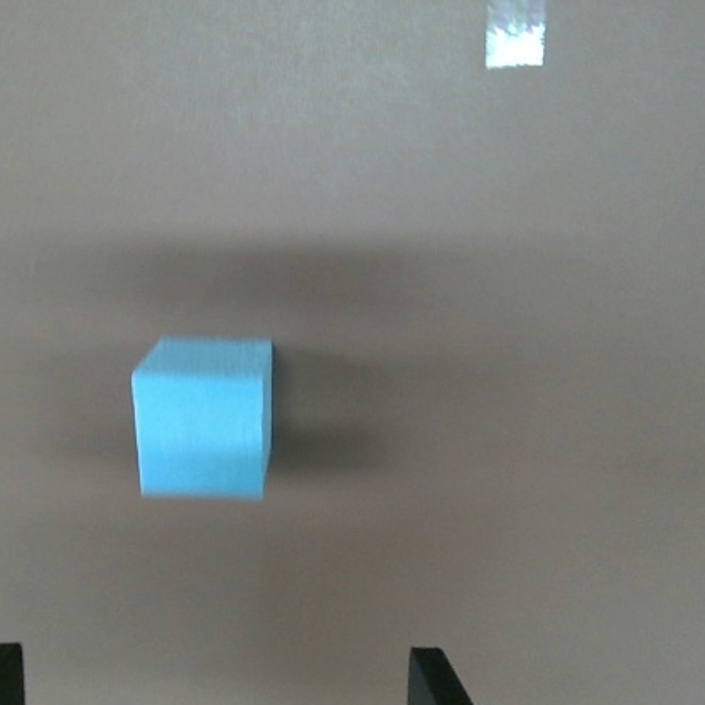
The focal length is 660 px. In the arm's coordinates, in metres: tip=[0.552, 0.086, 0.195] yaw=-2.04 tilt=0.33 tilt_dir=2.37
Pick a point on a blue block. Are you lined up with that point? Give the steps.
Blue block: pixel (199, 388)
Where the gripper would land: (269, 420)
Offset right in the picture ≈ -0.028 m
Offset up in the picture ≈ 0.020 m
Picture right, in the arm's axes = (cos(yaw), sin(yaw)) = (cos(-2.04), sin(-2.04)) = (-0.452, -0.892)
Picture up, in the arm's axes = (-sin(yaw), cos(yaw)) = (0.892, -0.452)
Move = offset right × picture right + offset up × picture up = -0.028 × (-0.452, -0.892) + 0.020 × (0.892, -0.452) = (0.030, 0.016) m
New position = tip + move = (0.552, 0.086) + (0.030, 0.016) = (0.582, 0.102) m
Length of the move = √(0.030² + 0.016²) = 0.034 m
Lined up (within 0.02 m)? 0.034 ≥ 0.02, so no
